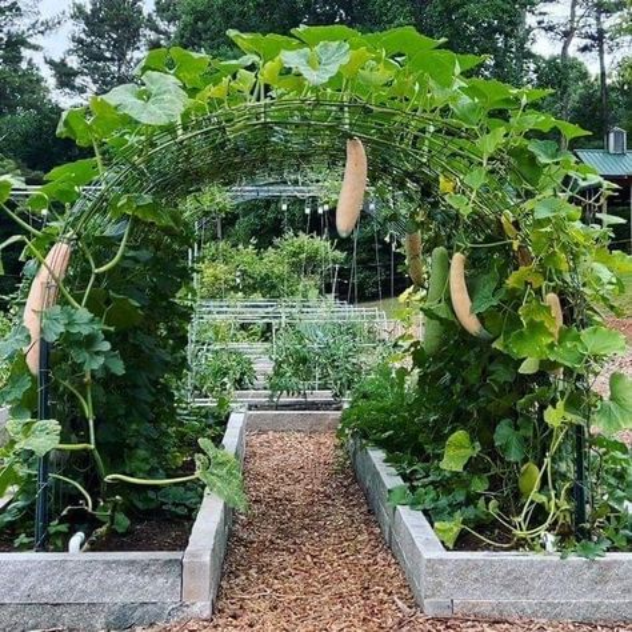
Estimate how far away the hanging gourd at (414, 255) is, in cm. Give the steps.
Endpoints: (412, 231), (416, 286)
Actual size: about 28.0 cm
Size in the image = sqrt((416 - 412)^2 + (286 - 231)^2) = 55 px
Focal length: about 810 px
Depth = focal length * actual size / size in the image = 810 * 28.0 / 55 = 412.4 cm
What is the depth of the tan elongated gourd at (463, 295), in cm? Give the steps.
Endpoints: (454, 253), (482, 338)
Actual size: about 33.6 cm
Size in the image = sqrt((482 - 454)^2 + (338 - 253)^2) = 89 px
Depth = focal length * actual size / size in the image = 810 * 33.6 / 89 = 305.8 cm
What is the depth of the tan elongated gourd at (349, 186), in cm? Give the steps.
Endpoints: (359, 138), (344, 237)
Actual size: about 35.5 cm
Size in the image = sqrt((359 - 344)^2 + (237 - 138)^2) = 100 px
Depth = focal length * actual size / size in the image = 810 * 35.5 / 100 = 287.6 cm
